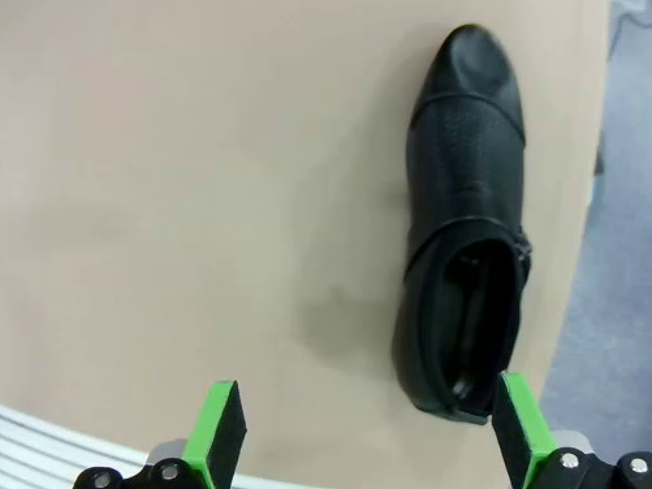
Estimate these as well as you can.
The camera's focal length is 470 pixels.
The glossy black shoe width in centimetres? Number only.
7
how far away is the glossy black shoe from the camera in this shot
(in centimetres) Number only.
33
